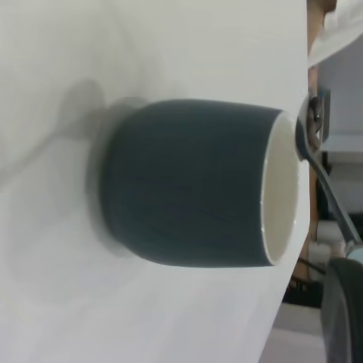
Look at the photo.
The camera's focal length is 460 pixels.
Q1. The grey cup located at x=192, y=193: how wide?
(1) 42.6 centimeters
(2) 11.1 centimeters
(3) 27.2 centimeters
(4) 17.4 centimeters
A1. (2) 11.1 centimeters

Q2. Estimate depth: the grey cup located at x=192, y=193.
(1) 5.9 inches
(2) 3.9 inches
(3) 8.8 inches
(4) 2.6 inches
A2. (3) 8.8 inches

